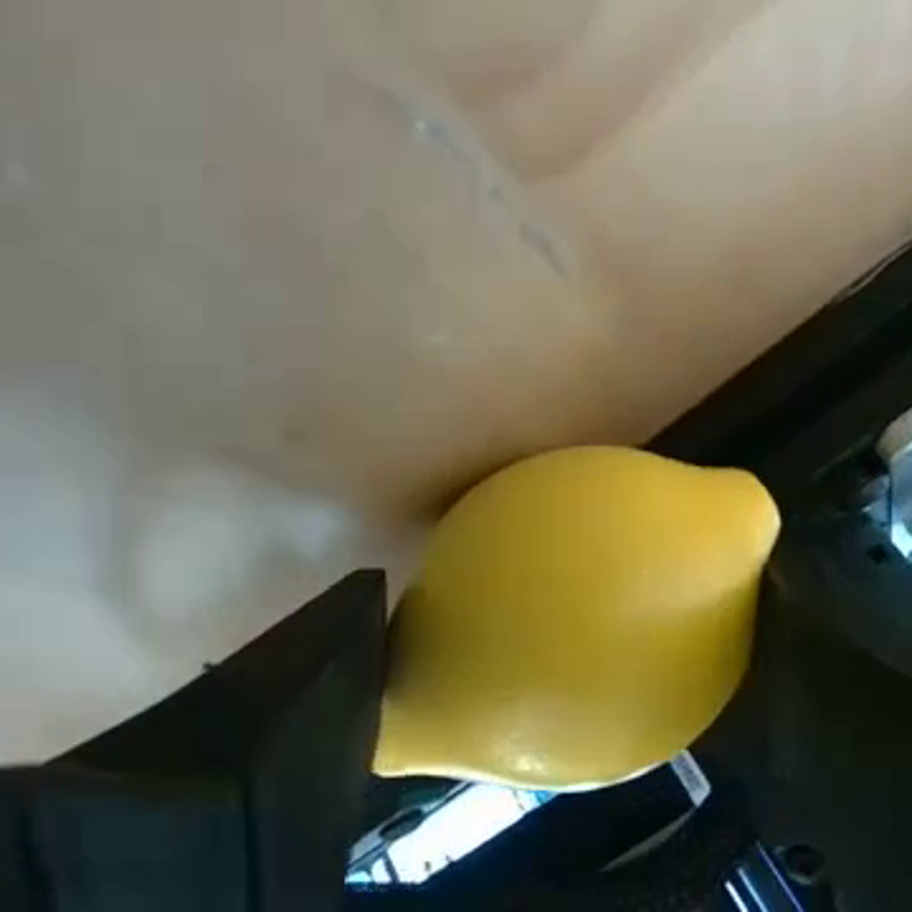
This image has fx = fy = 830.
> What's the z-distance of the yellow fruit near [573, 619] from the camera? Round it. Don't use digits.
nine centimetres
